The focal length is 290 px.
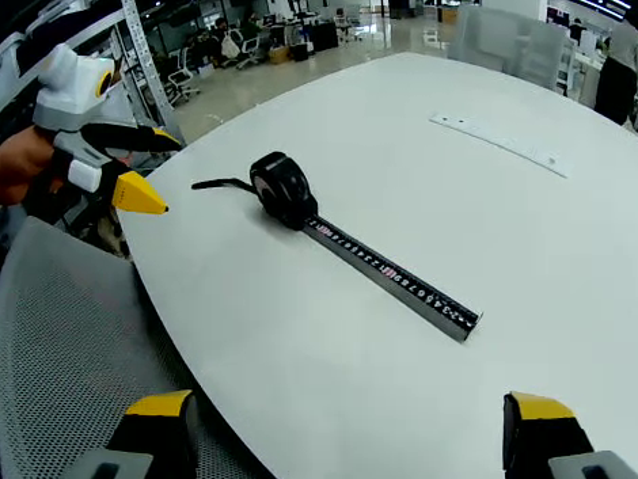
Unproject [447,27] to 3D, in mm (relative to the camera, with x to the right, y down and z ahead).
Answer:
(2529, -4545, 4395)

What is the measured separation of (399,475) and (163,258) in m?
0.396

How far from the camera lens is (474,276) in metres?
0.273

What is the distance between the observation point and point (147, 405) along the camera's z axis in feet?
0.259

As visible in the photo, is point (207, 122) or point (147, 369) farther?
point (207, 122)

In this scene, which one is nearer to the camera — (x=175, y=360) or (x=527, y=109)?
(x=175, y=360)

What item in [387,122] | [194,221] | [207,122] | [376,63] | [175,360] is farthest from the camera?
[207,122]

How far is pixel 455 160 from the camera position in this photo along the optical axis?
0.411 meters

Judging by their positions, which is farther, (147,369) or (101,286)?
(101,286)

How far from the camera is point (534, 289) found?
246mm

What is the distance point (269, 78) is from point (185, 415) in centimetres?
438.7

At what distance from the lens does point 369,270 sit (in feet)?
0.962

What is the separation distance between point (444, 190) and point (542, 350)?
24.5 cm

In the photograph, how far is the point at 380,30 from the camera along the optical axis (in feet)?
15.937

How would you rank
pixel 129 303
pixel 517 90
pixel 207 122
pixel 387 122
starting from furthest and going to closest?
1. pixel 207 122
2. pixel 517 90
3. pixel 387 122
4. pixel 129 303

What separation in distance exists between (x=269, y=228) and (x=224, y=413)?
0.232 m

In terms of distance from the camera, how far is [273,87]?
331.0 centimetres

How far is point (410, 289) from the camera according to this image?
264 mm

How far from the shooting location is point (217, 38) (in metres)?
4.431

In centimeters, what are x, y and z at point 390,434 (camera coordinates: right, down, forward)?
(5.6, 15.9, 19.0)

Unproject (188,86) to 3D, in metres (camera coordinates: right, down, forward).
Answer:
(-2.447, -2.858, 4.391)

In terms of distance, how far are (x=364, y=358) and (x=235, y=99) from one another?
3.775 metres

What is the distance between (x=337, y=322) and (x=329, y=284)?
46 mm
